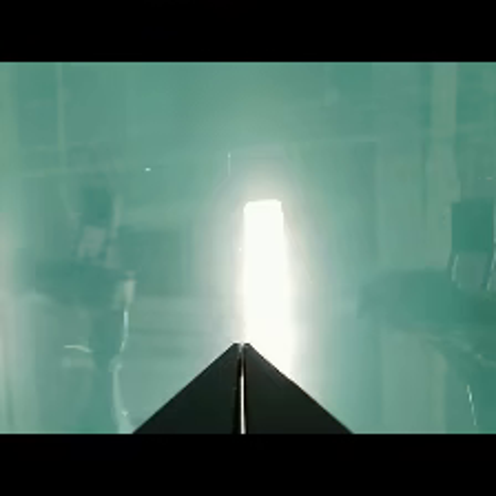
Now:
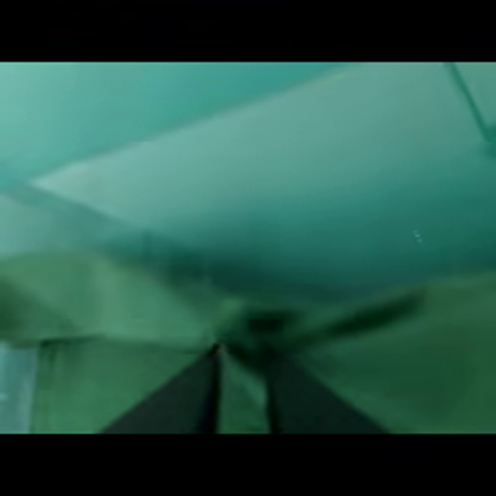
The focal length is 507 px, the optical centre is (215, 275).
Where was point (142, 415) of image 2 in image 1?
on the gripper
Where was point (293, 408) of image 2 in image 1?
on the gripper
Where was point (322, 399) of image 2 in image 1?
on the gripper
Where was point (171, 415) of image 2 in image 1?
on the gripper
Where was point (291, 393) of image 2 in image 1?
on the gripper
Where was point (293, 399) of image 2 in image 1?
on the gripper
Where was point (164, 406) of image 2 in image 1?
on the gripper
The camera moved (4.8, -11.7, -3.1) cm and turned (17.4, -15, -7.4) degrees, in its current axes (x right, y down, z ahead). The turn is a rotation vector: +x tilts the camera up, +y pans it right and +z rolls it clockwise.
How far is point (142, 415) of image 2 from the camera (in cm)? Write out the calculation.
Match in image 1: it moves with the camera, so can't triangulate
Estimated depth ≈ 13.5 cm
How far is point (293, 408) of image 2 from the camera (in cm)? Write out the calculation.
Match in image 1: it moves with the camera, so can't triangulate
Estimated depth ≈ 14.2 cm
